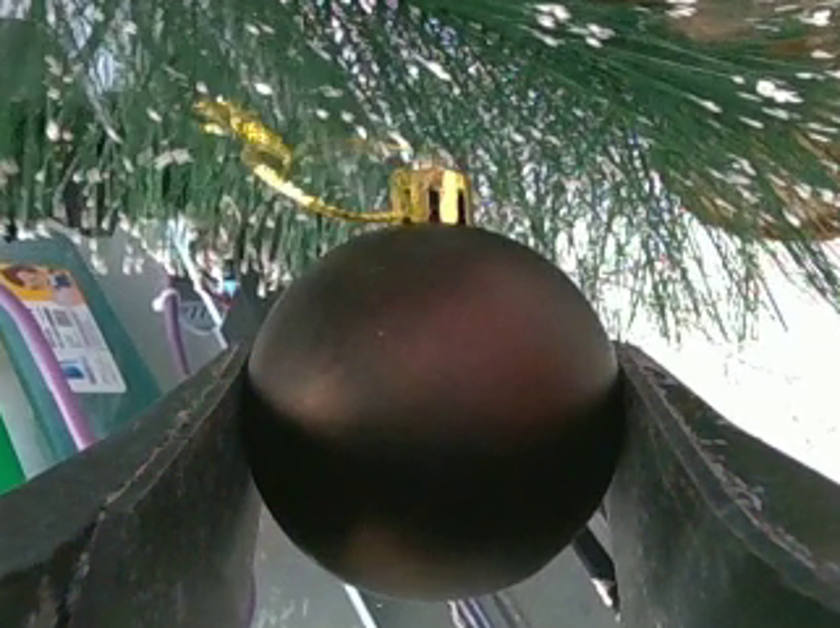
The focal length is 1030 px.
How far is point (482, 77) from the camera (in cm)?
14.6
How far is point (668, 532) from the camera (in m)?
0.102
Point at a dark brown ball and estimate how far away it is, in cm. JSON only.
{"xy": [430, 409], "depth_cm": 11.8}
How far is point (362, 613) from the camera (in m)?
0.445
